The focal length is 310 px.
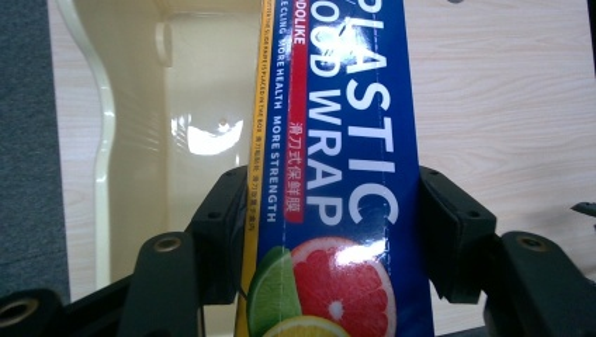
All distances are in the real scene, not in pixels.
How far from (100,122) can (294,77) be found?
0.359 meters

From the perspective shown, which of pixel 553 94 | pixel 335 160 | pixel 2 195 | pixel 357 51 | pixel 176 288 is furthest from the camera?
pixel 2 195

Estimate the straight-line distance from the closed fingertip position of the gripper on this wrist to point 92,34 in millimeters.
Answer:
217

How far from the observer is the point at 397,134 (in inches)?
3.82

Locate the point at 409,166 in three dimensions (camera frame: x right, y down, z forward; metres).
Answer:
(0.034, -0.001, 0.094)

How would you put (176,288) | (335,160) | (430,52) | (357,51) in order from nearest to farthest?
(176,288) < (335,160) < (357,51) < (430,52)

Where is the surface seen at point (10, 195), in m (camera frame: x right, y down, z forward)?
(-0.892, 0.084, 0.939)

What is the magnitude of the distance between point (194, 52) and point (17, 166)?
3.067 ft

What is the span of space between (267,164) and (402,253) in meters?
0.046

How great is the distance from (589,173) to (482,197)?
0.204 meters

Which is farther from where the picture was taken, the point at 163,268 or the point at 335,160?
the point at 335,160

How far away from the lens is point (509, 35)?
474 mm

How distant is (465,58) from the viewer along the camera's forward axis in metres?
0.458

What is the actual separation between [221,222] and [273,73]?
0.054m

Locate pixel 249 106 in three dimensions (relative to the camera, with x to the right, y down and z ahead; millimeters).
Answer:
(-64, -82, 399)

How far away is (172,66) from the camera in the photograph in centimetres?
38.2

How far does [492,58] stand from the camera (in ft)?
1.533

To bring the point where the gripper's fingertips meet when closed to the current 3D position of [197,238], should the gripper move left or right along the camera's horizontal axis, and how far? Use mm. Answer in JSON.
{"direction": "left", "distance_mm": 33}

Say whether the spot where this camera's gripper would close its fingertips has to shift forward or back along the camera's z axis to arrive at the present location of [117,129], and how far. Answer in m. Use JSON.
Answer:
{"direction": "forward", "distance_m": 0.132}

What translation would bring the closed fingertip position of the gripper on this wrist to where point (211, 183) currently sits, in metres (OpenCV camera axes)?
(-0.119, 0.011, 0.273)

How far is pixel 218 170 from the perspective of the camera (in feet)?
1.276

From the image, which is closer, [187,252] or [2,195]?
[187,252]

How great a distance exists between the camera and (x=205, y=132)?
387 millimetres

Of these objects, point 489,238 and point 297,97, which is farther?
point 297,97

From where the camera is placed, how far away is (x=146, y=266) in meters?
0.061

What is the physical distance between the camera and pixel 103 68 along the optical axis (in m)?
0.230

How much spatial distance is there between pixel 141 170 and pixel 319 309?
0.885ft
